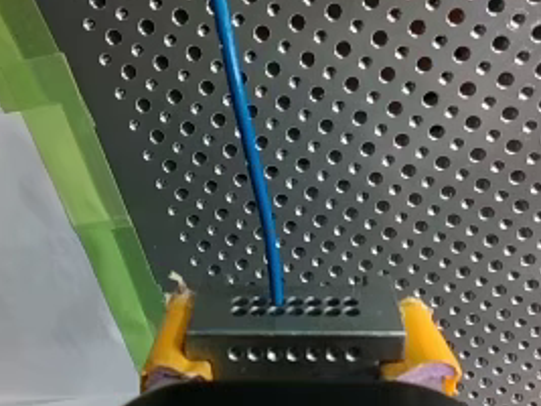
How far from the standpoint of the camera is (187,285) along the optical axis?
1.391ft

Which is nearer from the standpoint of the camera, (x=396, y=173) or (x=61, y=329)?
(x=396, y=173)

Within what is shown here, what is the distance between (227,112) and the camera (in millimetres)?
360

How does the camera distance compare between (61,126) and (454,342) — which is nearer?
(61,126)

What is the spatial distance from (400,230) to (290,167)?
82 mm

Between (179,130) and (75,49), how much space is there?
7.2cm

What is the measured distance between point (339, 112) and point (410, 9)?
0.219 feet

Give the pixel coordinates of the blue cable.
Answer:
(246, 130)

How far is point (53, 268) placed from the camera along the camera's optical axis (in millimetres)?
437

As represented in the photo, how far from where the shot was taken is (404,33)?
0.329 meters

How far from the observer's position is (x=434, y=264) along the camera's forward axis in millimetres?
396

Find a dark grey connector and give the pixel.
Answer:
(294,337)

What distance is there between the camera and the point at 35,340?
479mm

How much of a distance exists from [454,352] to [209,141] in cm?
22.9

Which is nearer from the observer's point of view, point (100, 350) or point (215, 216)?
point (215, 216)

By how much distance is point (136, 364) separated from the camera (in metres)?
0.470

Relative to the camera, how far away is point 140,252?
41.6 centimetres

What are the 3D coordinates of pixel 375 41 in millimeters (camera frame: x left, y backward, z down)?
(-57, -336, -88)

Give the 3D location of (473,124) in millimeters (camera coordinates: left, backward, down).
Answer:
(-117, -352, -45)
